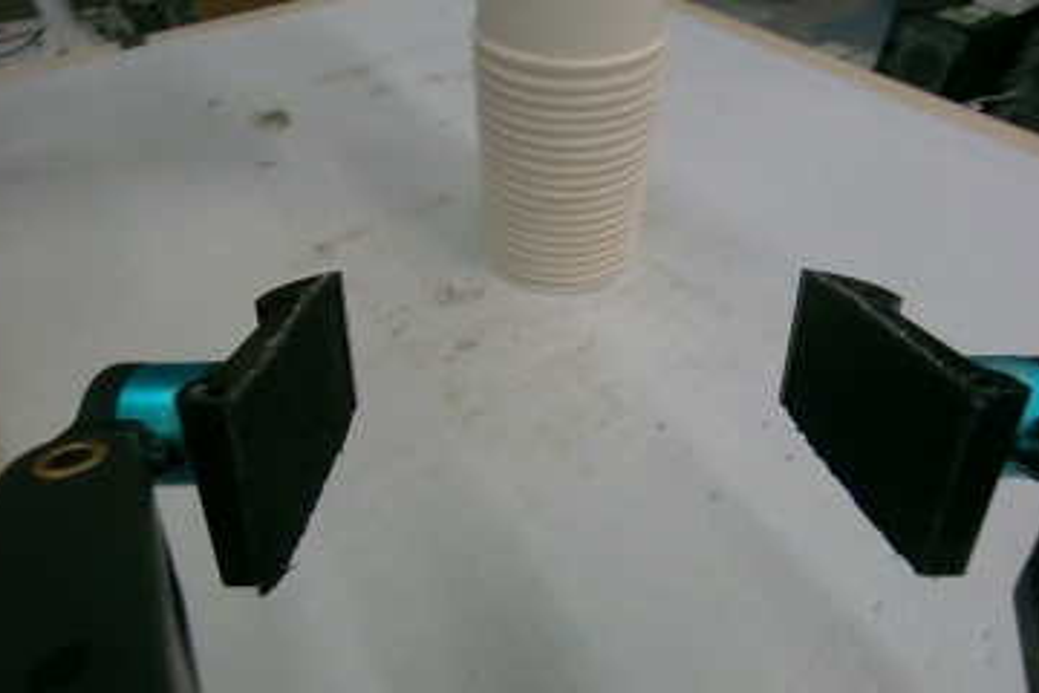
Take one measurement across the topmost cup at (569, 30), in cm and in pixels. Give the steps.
Real size ≈ 6.4 cm
Edge pixels: (477, 30), (662, 30)
Size in the image = 662 - 477 = 185 px
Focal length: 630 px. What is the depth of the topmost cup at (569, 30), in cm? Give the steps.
Distance from the camera = focal length × real size / size in the image = 630 × 6.4 / 185 = 21.8 cm
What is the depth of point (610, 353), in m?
0.252
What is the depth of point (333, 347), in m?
0.105
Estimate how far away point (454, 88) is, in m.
0.419
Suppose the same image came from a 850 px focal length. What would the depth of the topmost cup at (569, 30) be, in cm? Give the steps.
Distance from the camera = focal length × real size / size in the image = 850 × 6.4 / 185 = 29.4 cm
